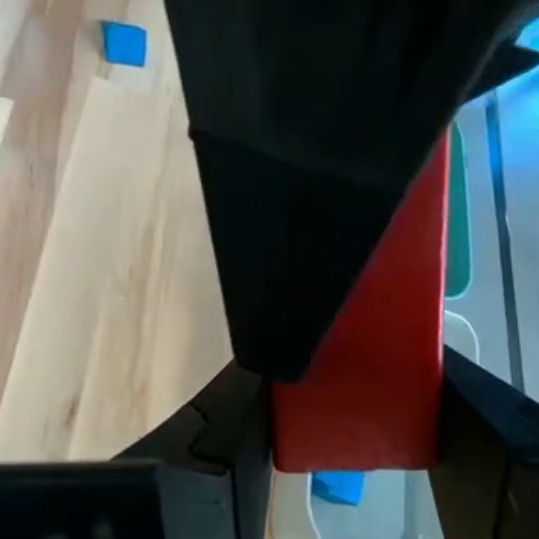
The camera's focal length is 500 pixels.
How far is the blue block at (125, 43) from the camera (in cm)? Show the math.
Physical size ≈ 3.3 cm
Opposite edges: (103, 41), (146, 46)
Apparent size = √((146 - 103)² + (46 - 41)²) = 43 px
Distance from the camera = focal length · physical size / apparent size = 500 · 3.3 / 43 = 38.4 cm
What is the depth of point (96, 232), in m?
0.356
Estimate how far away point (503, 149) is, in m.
2.308
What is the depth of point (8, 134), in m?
0.343
